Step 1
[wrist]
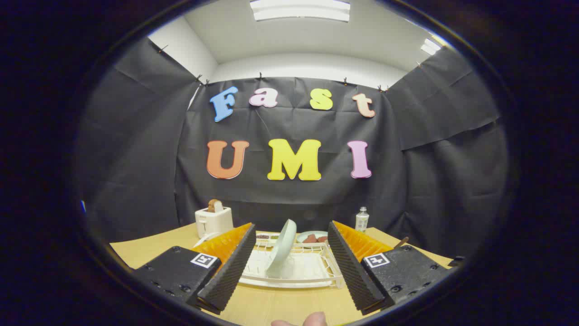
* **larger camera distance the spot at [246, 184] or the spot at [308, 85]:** the spot at [308, 85]
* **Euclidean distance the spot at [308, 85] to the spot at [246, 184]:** 105 cm
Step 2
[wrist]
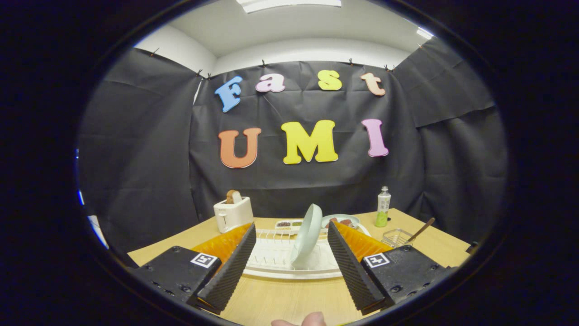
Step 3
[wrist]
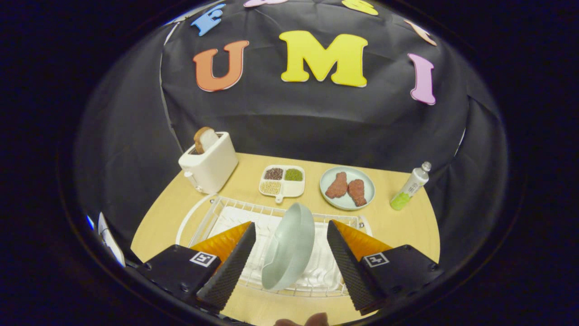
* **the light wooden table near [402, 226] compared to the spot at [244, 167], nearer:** the light wooden table near [402, 226]
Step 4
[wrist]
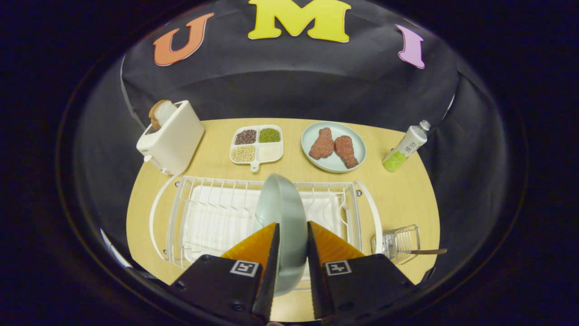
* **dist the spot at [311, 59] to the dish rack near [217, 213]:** 63 cm
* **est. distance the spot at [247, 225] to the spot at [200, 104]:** 62 cm
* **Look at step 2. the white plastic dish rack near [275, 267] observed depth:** 31 cm
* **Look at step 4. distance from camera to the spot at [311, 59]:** 38 cm
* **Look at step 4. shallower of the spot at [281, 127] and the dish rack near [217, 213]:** the dish rack near [217, 213]
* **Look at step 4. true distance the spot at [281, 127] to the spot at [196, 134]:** 30 cm
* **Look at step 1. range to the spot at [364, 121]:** 102 cm
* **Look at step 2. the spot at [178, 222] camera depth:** 70 cm
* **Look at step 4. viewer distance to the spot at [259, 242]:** 10 cm
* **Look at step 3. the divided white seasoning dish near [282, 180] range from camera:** 52 cm
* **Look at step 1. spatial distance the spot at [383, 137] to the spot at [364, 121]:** 22 cm
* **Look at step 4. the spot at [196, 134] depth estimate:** 40 cm
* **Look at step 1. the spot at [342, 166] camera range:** 95 cm
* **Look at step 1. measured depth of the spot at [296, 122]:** 101 cm
